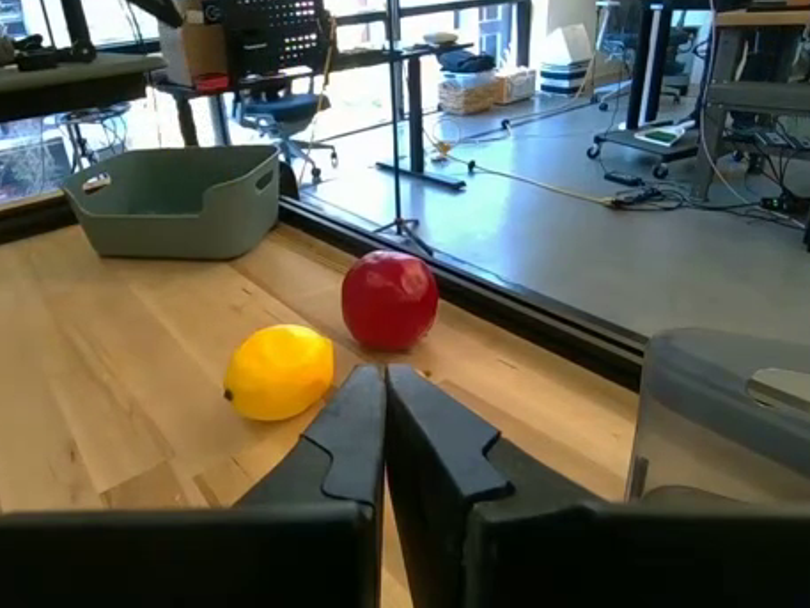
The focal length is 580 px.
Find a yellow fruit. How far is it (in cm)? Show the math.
Pixel: (280, 369)
Edges: (227, 373), (332, 373)
Size in pixels = 332 - 227 = 105 px
True size ≈ 5.9 cm
Distance = focal length × true size / size in pixels = 580 × 5.9 / 105 = 32.6 cm
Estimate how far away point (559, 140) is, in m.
4.03
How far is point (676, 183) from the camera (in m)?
3.10
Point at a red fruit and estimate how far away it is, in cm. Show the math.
Pixel: (390, 296)
Edges: (390, 252), (390, 350)
Size in pixels = 350 - 252 = 98 px
True size ≈ 6.5 cm
Distance = focal length × true size / size in pixels = 580 × 6.5 / 98 = 38.5 cm
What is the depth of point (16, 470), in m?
0.32
